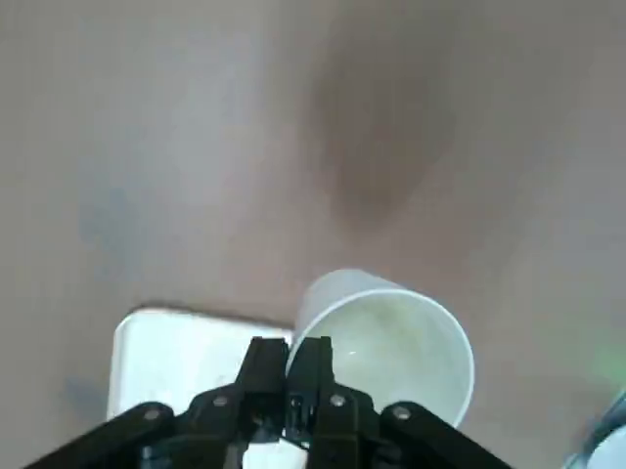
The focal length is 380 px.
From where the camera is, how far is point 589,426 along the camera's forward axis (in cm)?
47.9

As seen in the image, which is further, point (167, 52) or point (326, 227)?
point (326, 227)

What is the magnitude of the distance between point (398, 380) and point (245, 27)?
255 millimetres

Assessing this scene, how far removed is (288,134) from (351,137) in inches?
2.04

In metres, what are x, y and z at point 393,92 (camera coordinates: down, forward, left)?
(-0.115, 0.297, -0.061)

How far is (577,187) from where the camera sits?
1.127ft

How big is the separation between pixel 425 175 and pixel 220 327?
24.1 cm

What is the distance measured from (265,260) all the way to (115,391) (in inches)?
8.57

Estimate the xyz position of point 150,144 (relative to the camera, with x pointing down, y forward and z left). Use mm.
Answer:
(-75, 298, 131)

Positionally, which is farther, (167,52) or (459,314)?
(459,314)

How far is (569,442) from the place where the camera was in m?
0.488

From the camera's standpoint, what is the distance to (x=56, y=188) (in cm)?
30.6

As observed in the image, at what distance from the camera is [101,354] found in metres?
0.375

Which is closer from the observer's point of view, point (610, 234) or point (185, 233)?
point (185, 233)

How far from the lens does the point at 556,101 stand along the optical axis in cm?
31.0

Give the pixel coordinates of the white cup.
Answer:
(387, 337)

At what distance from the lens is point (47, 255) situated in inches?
12.94

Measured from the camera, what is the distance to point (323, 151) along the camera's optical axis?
312 mm
